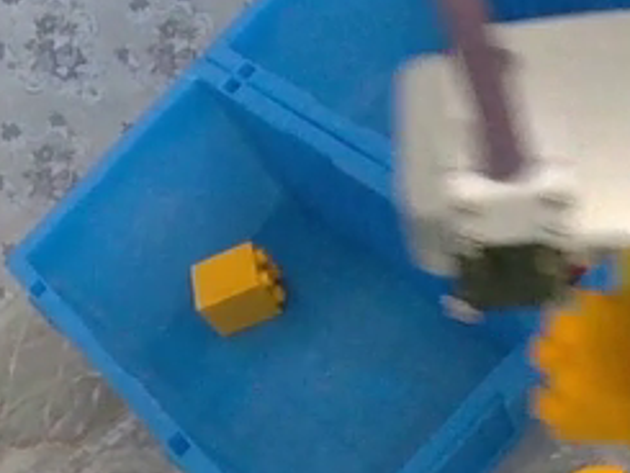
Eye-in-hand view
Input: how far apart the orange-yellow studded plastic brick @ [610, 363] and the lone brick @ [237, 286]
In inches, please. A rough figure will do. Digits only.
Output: 13
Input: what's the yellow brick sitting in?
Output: a blue plastic bin
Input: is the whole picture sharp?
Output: no, it's a bit soft overall and the gripper parts on the right are quite blurry.
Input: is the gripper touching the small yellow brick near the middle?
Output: no, it's clear of it
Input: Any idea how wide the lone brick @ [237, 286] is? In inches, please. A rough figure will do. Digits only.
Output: 2
